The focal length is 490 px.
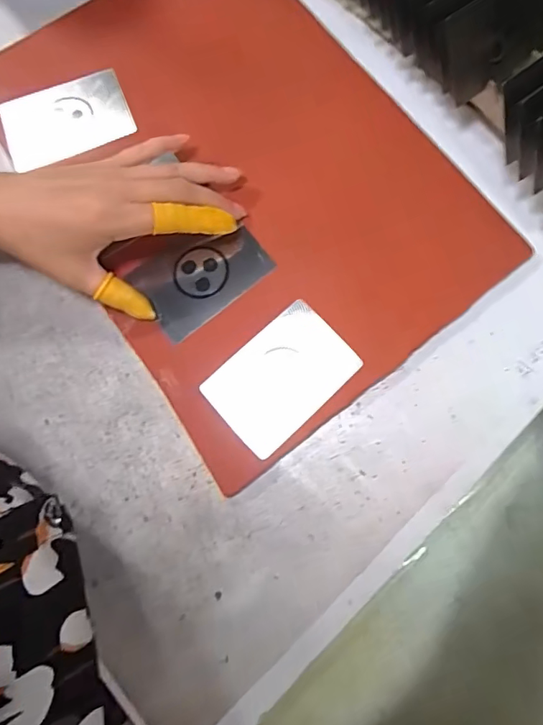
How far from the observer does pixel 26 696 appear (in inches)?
8.54

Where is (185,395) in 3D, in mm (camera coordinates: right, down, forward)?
(-53, 18, 332)

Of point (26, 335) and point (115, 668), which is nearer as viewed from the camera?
point (115, 668)

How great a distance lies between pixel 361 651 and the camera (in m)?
0.311

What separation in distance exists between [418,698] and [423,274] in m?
0.260

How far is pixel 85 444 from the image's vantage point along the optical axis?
34.4cm

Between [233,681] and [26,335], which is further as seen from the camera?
[26,335]

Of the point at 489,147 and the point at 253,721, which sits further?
the point at 489,147

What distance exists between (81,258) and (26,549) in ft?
0.519

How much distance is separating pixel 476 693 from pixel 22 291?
1.273ft

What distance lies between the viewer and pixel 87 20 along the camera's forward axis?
0.398 meters

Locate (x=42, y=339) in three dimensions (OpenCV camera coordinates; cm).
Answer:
(-15.3, -1.9, 36.1)

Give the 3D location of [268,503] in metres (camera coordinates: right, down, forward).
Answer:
(0.001, 0.086, 0.324)

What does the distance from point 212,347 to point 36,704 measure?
0.188 m

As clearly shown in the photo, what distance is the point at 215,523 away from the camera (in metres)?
0.325

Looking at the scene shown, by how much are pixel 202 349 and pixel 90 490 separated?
110 mm

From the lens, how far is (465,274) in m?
0.329

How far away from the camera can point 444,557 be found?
1.006 ft

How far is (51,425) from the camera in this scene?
350mm

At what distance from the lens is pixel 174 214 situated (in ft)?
1.027

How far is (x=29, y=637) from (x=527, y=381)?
295mm
